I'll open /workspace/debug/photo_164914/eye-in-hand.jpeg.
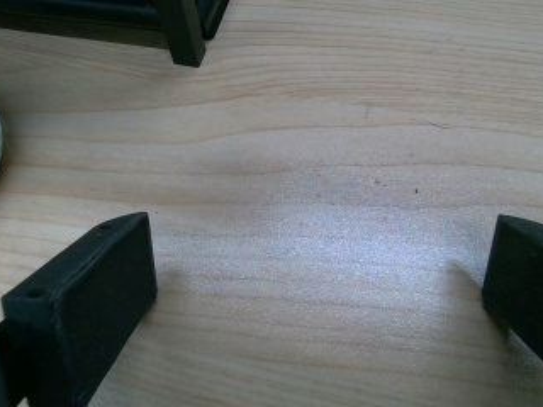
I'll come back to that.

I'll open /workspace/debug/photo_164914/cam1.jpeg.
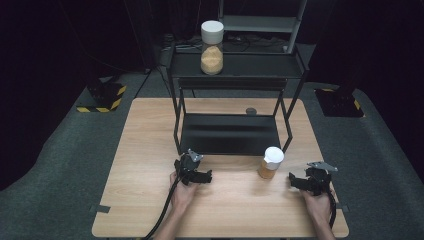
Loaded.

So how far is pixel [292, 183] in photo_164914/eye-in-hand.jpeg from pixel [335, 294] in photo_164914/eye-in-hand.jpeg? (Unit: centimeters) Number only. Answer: 4.9
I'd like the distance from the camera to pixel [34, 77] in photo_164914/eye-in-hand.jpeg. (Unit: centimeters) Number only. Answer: 19.4
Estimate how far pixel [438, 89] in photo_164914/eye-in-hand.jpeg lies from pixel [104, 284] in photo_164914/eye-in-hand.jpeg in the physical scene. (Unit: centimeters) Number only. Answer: 16.9
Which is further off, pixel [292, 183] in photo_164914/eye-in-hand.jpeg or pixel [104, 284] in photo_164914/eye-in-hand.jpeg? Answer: pixel [292, 183] in photo_164914/eye-in-hand.jpeg
